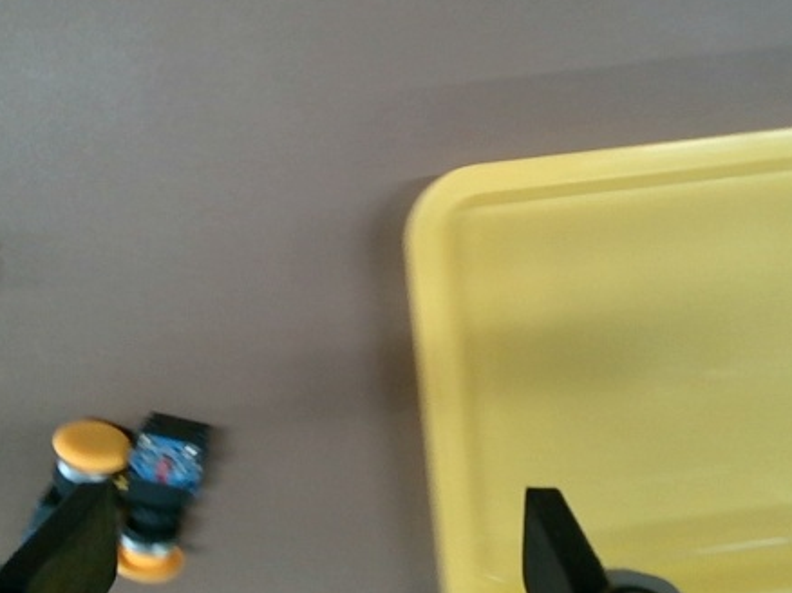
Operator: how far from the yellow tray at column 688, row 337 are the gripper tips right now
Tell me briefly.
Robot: 28.7cm away.
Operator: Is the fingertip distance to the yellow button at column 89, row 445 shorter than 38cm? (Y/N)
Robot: Y
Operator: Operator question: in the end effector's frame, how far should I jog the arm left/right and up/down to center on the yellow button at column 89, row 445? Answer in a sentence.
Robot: Move 13.2cm left and 6.1cm down.
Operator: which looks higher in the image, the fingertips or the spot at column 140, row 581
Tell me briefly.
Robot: The fingertips are higher in the image.
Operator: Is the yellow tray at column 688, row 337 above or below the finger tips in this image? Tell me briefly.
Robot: The yellow tray at column 688, row 337 appears above the finger tips in the image.
